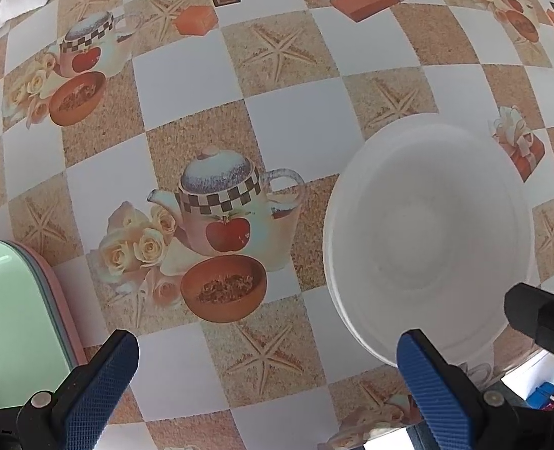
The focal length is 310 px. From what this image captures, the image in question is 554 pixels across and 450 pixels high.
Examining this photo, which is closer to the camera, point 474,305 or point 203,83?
point 474,305

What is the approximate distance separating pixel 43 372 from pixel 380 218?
10.88 inches

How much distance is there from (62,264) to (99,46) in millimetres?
169

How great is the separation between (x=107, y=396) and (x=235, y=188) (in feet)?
0.46

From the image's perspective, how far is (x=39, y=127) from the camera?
18.0cm

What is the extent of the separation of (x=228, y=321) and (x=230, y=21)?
210mm

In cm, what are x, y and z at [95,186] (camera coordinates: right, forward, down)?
(-12.2, 18.4, -2.8)

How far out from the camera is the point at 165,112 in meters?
0.19

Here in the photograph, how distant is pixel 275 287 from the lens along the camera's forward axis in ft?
0.62

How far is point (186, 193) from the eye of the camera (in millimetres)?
187

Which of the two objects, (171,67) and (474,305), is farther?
(171,67)

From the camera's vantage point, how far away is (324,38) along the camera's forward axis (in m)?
0.19

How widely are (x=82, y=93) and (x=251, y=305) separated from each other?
0.20 m

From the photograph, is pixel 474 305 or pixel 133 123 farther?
pixel 133 123

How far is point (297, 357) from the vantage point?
18.8 cm

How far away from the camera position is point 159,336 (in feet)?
0.61

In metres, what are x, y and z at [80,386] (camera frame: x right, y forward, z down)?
(-0.056, 0.066, 0.045)

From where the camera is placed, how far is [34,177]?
0.588 feet

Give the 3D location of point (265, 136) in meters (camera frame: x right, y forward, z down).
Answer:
(-0.007, 0.191, -0.056)

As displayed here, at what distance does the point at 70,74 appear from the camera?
0.594 ft

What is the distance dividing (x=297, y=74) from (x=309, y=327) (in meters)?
0.17
